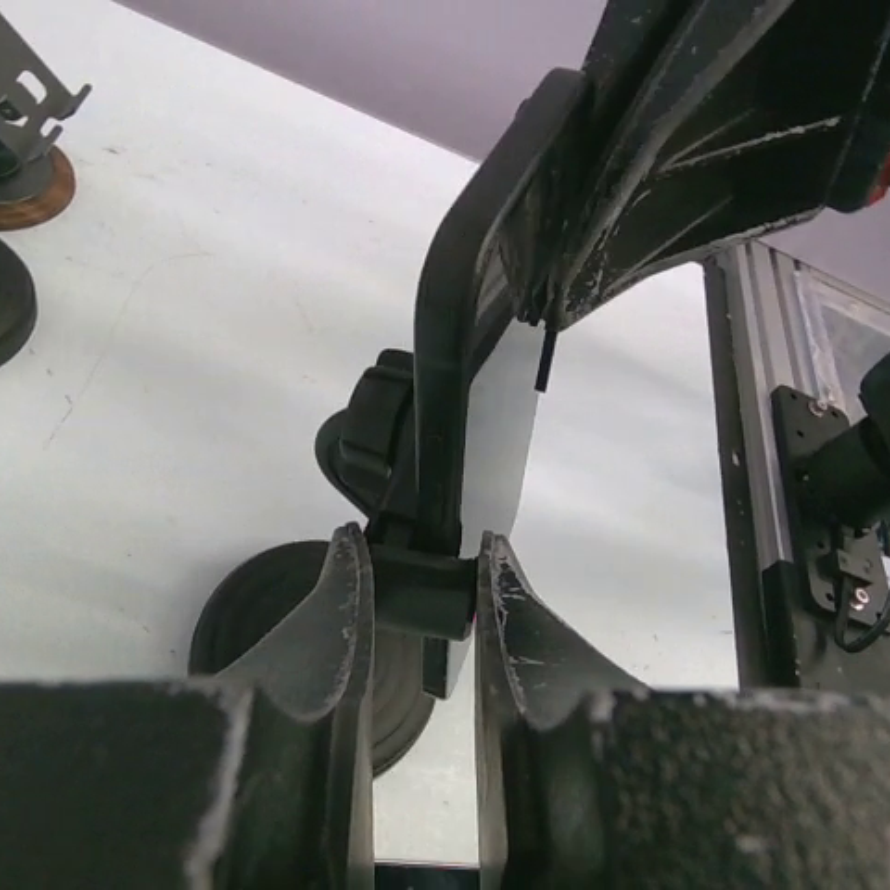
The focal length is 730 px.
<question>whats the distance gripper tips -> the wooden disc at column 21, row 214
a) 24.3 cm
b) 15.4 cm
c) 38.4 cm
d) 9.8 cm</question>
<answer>c)</answer>
